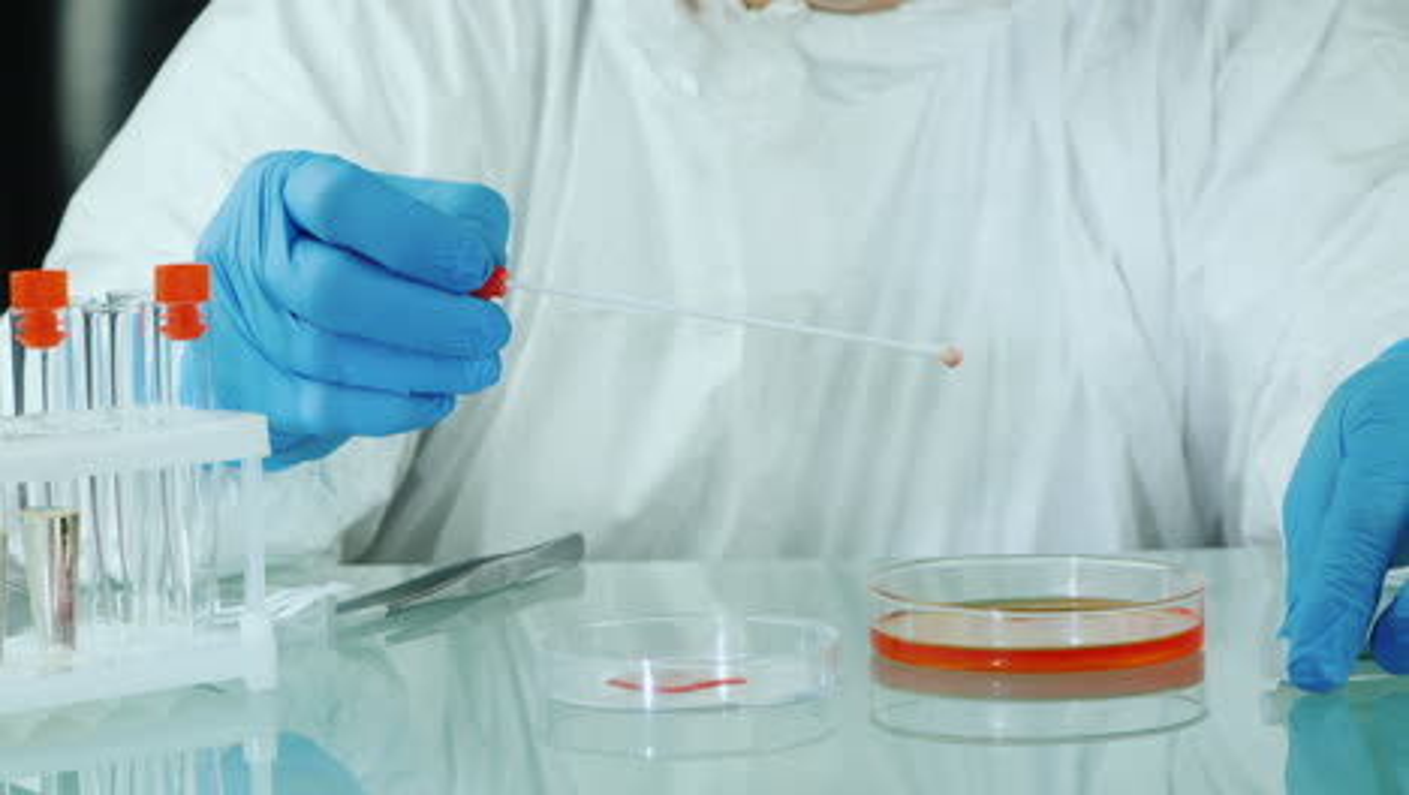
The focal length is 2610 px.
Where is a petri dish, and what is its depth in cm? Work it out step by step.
Pixel: (1037, 612)
Endpoints: (871, 612), (1202, 612)
Size in pixels = 1202 - 871 = 331 px
Actual size ≈ 9.0 cm
Depth = focal length * actual size / size in pixels = 2610 * 9.0 / 331 = 71.0 cm
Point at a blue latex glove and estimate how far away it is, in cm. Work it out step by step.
Pixel: (350, 299)
Endpoints: (212, 329), (501, 263)
Size in pixels = sqrt((501 - 212)^2 + (329 - 263)^2) = 296 px
Actual size ≈ 10.0 cm
Depth = focal length * actual size / size in pixels = 2610 * 10.0 / 296 = 88.2 cm
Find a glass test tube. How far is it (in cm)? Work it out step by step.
Pixel: (188, 480)
Endpoints: (182, 263), (194, 624)
Size in pixels = sqrt((194 - 182)^2 + (624 - 263)^2) = 361 px
Actual size ≈ 10.0 cm
Depth = focal length * actual size / size in pixels = 2610 * 10.0 / 361 = 72.3 cm
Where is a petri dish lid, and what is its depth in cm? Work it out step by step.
Pixel: (687, 664)
Endpoints: (540, 667), (835, 660)
Size in pixels = sqrt((835 - 540)^2 + (667 - 660)^2) = 295 px
Actual size ≈ 7.8 cm
Depth = focal length * actual size / size in pixels = 2610 * 7.8 / 295 = 69.0 cm
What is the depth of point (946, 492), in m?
1.064
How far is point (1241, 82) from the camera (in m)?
1.087
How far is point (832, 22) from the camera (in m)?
1.086
